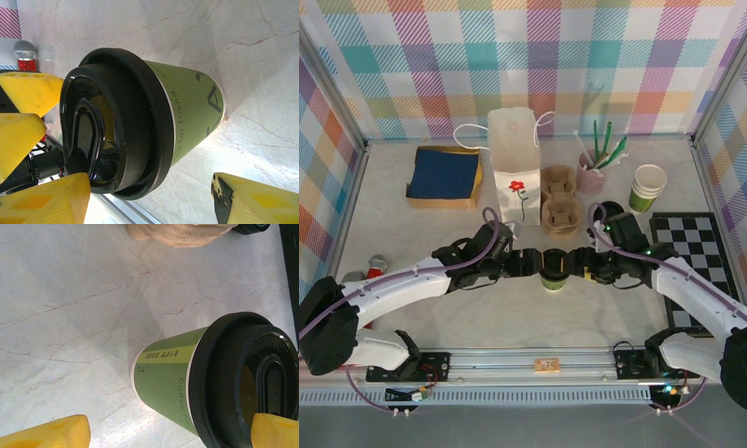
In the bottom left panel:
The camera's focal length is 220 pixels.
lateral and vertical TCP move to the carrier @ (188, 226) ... 0.014 m to the right and 0.080 m up.
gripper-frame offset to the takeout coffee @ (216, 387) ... 0.022 m to the right, 0.007 m up and 0.017 m forward.
